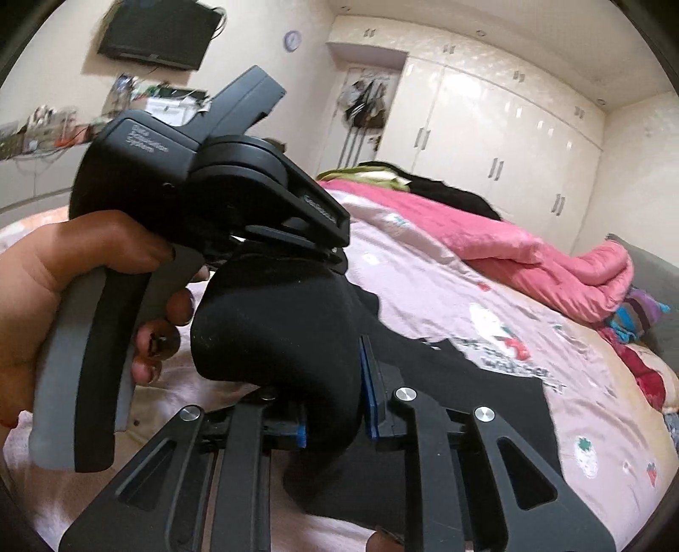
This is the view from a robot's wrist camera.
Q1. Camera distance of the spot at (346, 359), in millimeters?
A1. 88 millimeters or so.

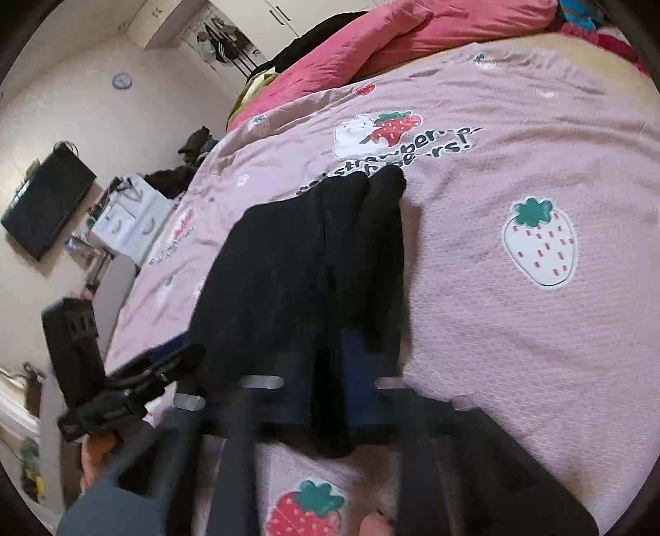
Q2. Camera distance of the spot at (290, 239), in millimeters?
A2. 210 millimeters or so.

